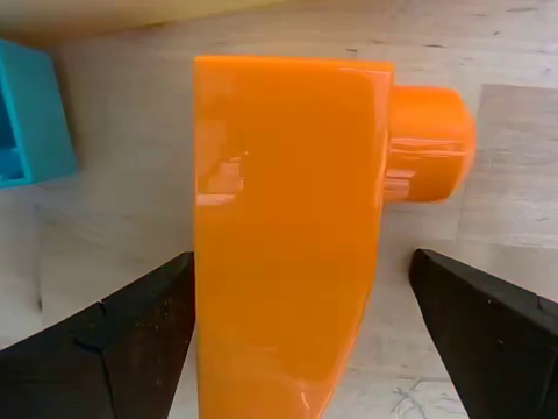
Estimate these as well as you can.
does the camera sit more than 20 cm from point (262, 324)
no
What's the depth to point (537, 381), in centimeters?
Around 6.4 cm.
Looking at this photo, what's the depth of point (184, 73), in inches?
Maybe 3.9 in.
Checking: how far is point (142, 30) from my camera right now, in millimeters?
Looks like 98 mm.
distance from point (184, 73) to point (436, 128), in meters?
Roughly 0.065 m.
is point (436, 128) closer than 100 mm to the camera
yes
